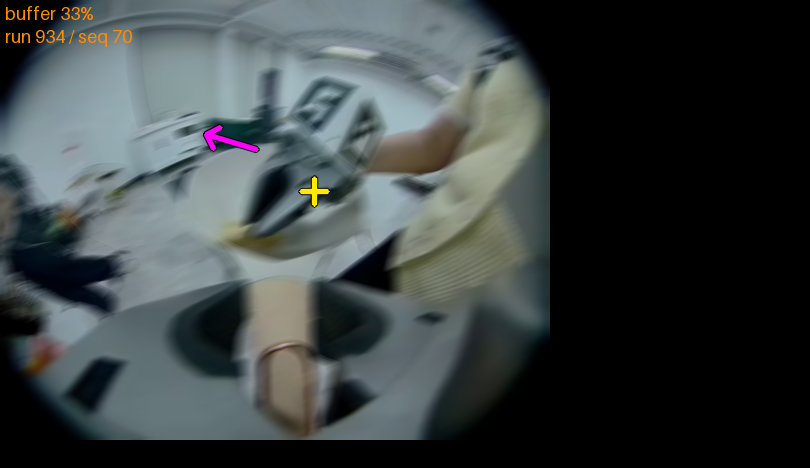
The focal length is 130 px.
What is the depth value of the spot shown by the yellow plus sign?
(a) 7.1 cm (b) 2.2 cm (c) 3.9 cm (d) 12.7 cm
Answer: d
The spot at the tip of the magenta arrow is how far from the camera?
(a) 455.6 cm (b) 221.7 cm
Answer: b
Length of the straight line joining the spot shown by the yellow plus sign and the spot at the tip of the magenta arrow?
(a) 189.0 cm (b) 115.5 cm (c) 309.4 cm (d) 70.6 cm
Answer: c
